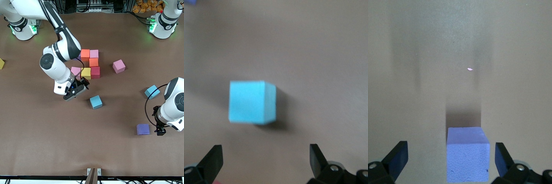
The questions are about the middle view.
[request] What distance separates the blue cube at (251,102) from the camera? Round it.
[reply] 22 centimetres
[request] Left of the end effector or right of it, where's the blue cube at (251,102)?
[reply] Left
[request] How much higher or lower than the tool line is the blue cube at (251,102), as seen by the wrist camera? Round it.
[reply] 4 centimetres up
